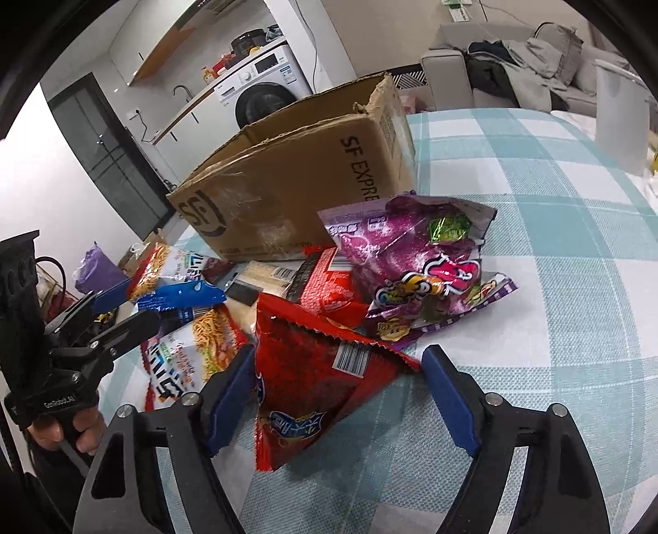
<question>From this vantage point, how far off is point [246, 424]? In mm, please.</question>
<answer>139 millimetres from the camera.</answer>
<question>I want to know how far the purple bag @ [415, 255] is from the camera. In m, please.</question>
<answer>It's 0.119 metres away.</answer>
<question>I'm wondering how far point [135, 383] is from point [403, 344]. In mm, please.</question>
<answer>That's roughly 293 millimetres.</answer>
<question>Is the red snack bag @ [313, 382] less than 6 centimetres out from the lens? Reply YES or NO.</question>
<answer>NO</answer>
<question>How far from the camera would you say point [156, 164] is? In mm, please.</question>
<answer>1997 millimetres or so.</answer>
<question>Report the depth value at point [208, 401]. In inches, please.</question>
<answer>It's roughly 2.6 inches from the lens.</answer>
